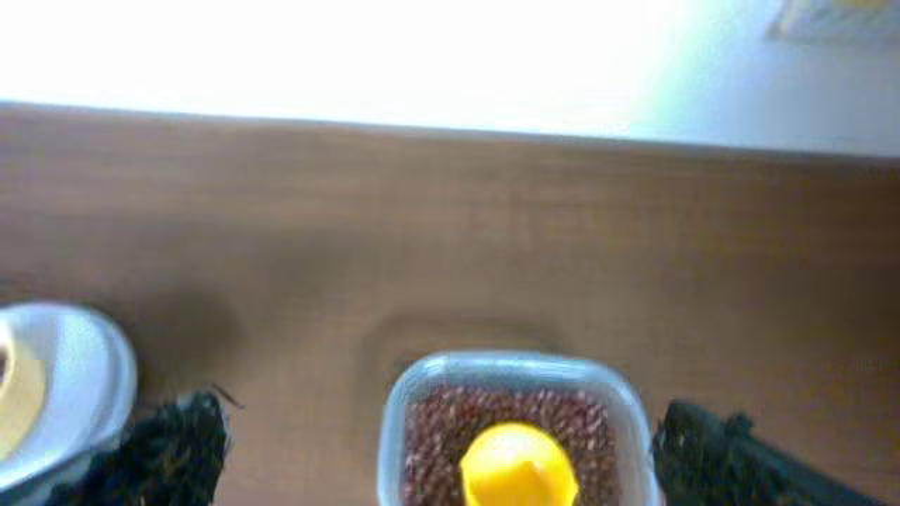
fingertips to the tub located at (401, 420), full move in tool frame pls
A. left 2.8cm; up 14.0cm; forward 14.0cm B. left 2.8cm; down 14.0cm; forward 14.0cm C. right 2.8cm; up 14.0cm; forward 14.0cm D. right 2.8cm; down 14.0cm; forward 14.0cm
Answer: B.
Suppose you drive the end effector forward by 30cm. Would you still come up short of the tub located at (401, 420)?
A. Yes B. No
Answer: B.
